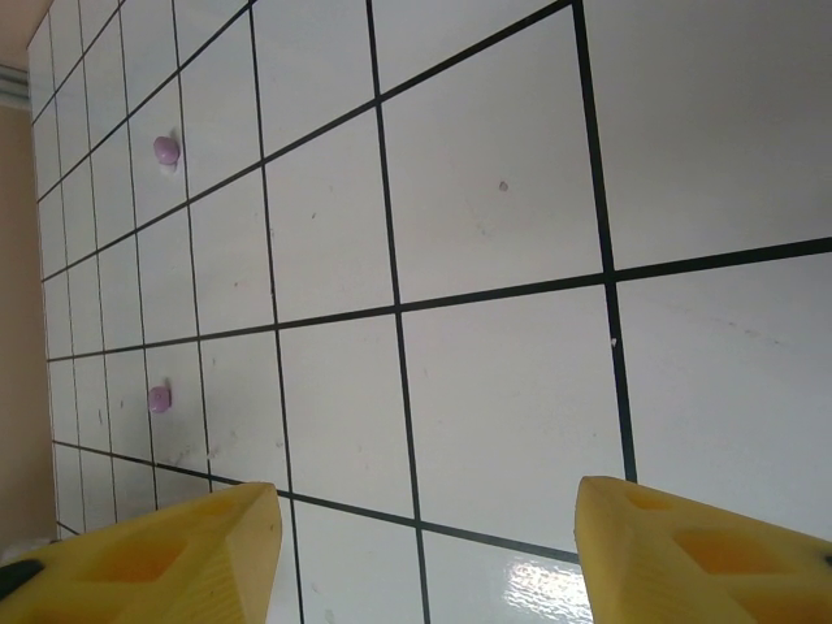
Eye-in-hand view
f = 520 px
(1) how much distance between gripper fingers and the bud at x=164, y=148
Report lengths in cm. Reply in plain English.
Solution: The distance from the fingertips to the bud at x=164, y=148 is 37.4 cm.
